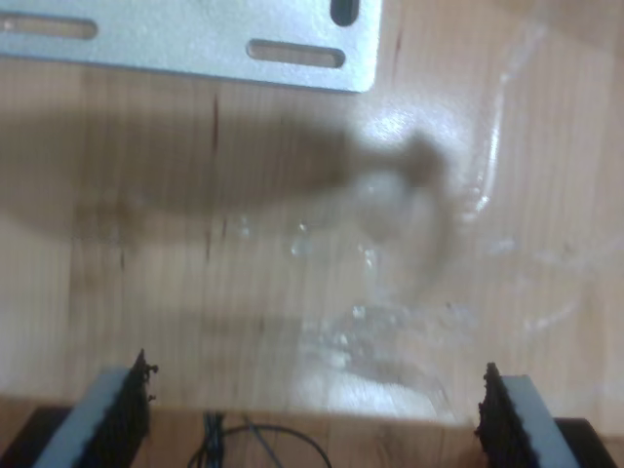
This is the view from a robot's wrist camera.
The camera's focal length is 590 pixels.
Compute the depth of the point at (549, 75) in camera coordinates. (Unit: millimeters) It's roughly 204 millimeters from the lens.
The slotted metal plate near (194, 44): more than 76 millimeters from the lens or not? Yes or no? yes
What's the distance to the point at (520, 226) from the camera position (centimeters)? Around 21.0 centimeters.
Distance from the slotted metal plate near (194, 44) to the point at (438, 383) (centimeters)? I get 14.1 centimeters.
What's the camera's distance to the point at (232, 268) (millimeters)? The depth is 201 millimeters.
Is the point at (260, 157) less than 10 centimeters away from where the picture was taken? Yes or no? no
